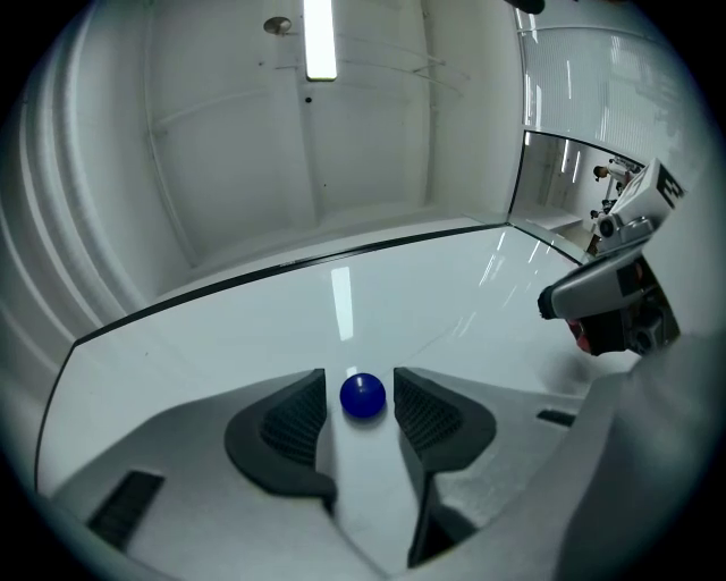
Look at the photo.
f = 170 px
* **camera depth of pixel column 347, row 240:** 1.12 metres
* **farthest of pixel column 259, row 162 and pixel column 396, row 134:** pixel column 396, row 134
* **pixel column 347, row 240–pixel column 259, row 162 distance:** 1.24 metres
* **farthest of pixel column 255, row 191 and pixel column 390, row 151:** pixel column 390, row 151
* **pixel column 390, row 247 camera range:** 0.28 metres
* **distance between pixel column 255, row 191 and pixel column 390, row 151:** 1.62 metres
